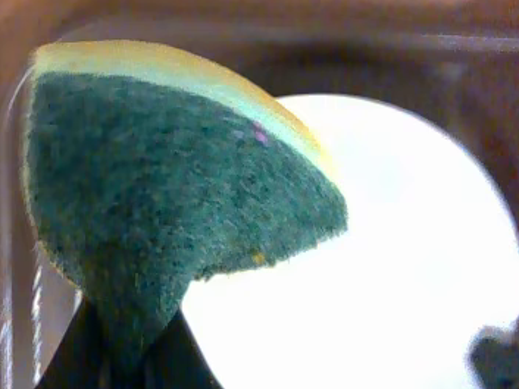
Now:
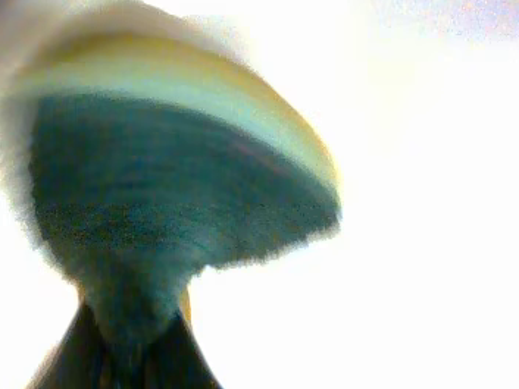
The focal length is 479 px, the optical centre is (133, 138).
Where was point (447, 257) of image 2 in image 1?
[363, 351]
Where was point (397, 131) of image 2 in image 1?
[339, 286]
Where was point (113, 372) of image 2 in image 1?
on the gripper
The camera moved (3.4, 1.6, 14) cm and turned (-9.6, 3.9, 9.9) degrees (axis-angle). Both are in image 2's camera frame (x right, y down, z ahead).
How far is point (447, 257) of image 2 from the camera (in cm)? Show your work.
Match in image 1: (363, 351)
Lens distortion: small
Without the rotation = (363, 351) rotated by (9.6, -3.9, -9.9) degrees = (338, 221)
Disparity in x = 338 - 447 = -109 px
Pixels from centre = 338 - 133 = 205 px
Depth = (focal length * move right - pixels from centre * move ahead) / disparity = (479 * 3.4 - 205 * 14) / (-109) = (1628.6 - 2870) / (-109) = -1241.4 / (-109) = 11.4 cm
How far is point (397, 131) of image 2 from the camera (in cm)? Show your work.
Match in image 1: (339, 286)
Lens distortion: small
Without the rotation = (339, 286) rotated by (9.6, -3.9, -9.9) degrees = (310, 167)
Disparity in x = 310 - 397 = -87 px
Pixels from centre = 310 - 133 = 177 px
Depth = (focal length * move right - pixels from centre * move ahead) / disparity = (479 * 3.4 - 177 * 14) / (-87) = (1628.6 - 2478) / (-87) = -849.4 / (-87) = 9.8 cm
